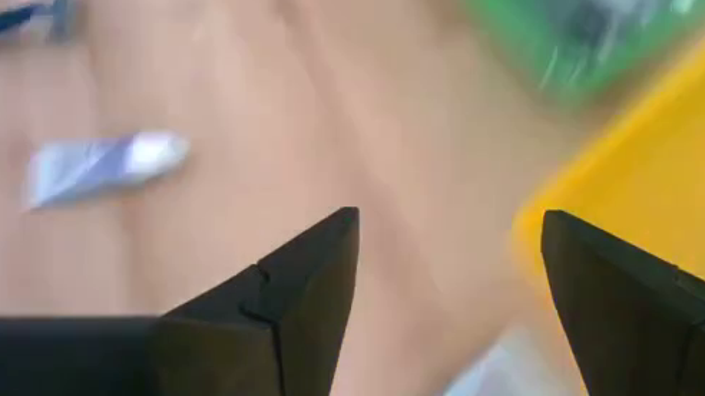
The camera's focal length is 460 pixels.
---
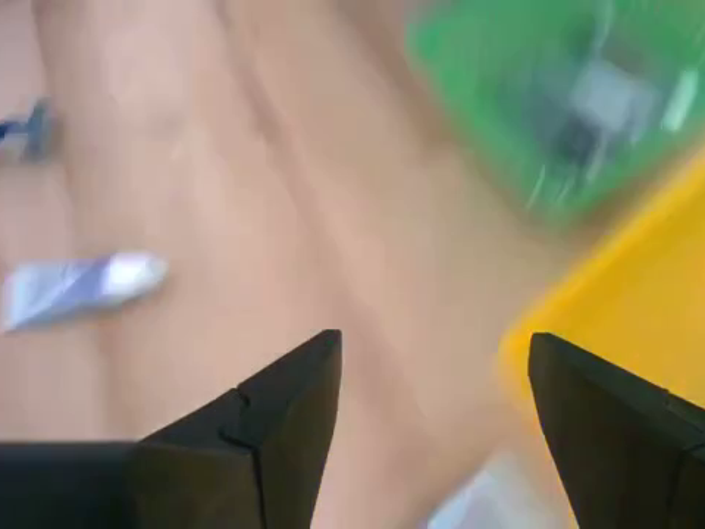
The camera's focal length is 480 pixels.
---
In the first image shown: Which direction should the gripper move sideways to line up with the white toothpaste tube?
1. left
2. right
1. left
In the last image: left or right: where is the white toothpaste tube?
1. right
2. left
2. left
